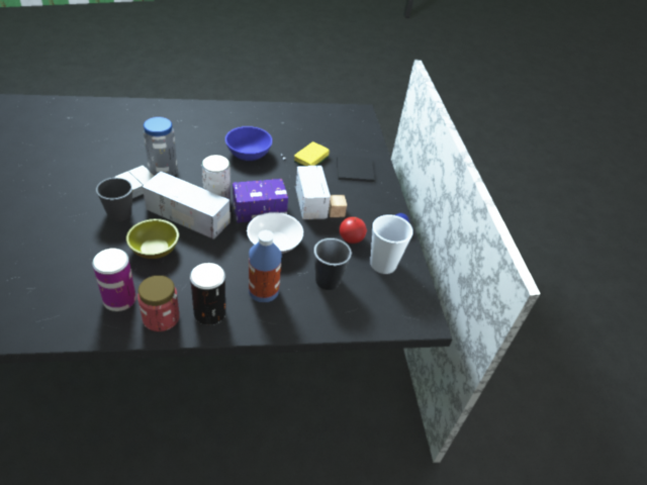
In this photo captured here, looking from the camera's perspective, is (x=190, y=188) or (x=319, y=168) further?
(x=319, y=168)

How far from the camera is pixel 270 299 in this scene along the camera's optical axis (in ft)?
3.85

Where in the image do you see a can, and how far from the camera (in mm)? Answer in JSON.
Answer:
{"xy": [114, 279], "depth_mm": 1046}

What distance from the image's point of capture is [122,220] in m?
1.30

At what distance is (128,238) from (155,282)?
20.6 cm

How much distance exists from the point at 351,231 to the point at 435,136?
0.46 metres

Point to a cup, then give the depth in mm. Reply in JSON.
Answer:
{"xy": [331, 255], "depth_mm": 1222}

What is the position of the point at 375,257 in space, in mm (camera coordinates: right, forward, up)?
(118, 1243, -33)

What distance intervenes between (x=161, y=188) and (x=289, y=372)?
0.76 m

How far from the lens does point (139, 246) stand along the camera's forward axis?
1.24 m

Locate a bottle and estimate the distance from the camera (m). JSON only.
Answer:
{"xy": [264, 268], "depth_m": 1.097}

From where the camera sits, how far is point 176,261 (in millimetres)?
1229

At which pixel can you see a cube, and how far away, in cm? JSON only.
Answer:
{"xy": [337, 206], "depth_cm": 136.8}

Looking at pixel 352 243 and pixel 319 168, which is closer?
pixel 352 243

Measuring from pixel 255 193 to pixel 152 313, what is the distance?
0.41 metres

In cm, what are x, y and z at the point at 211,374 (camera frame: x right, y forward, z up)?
(-35.1, 171.4, -41.4)

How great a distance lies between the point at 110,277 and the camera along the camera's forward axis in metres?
1.04

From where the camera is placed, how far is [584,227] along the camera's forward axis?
2426mm

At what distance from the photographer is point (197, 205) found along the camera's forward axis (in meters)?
1.26

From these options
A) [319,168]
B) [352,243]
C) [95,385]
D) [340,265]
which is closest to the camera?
[340,265]

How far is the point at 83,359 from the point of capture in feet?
3.47
